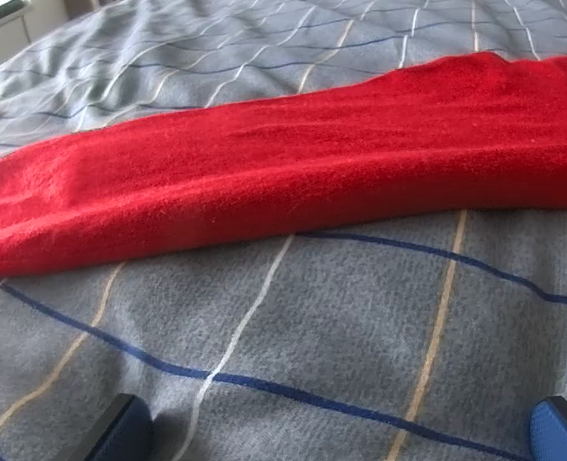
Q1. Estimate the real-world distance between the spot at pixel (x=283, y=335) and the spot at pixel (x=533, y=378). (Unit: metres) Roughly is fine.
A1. 0.06

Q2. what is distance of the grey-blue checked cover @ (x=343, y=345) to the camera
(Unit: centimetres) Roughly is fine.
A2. 10

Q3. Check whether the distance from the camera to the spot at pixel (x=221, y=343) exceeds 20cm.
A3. No

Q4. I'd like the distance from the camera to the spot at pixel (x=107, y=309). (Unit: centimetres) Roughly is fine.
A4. 12

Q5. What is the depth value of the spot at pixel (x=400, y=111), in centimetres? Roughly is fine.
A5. 18

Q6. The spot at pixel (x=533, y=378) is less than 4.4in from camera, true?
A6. Yes

